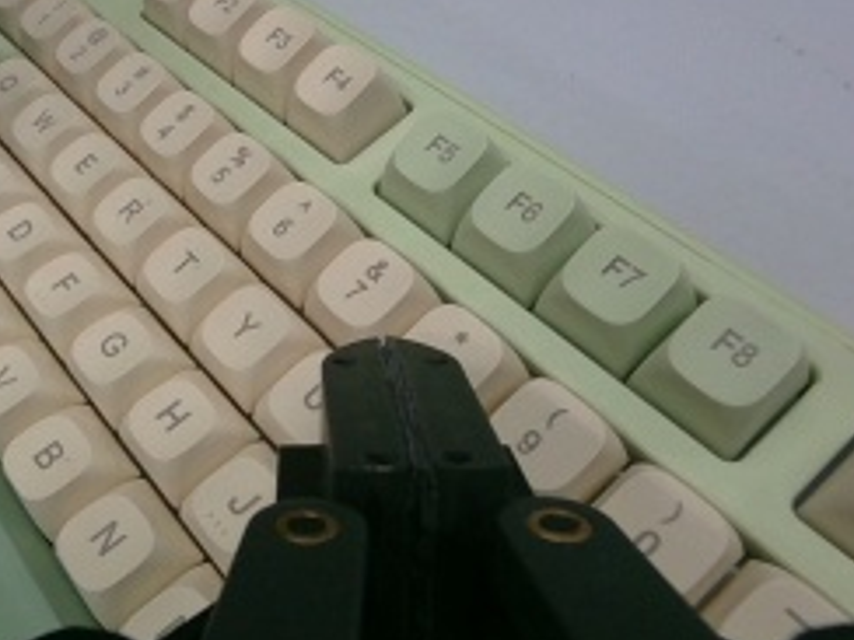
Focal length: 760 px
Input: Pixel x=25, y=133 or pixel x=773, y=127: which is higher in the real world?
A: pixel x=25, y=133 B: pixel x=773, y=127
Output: A: pixel x=25, y=133
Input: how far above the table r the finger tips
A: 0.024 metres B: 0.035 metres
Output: B: 0.035 metres
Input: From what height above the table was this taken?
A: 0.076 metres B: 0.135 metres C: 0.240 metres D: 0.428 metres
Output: B: 0.135 metres
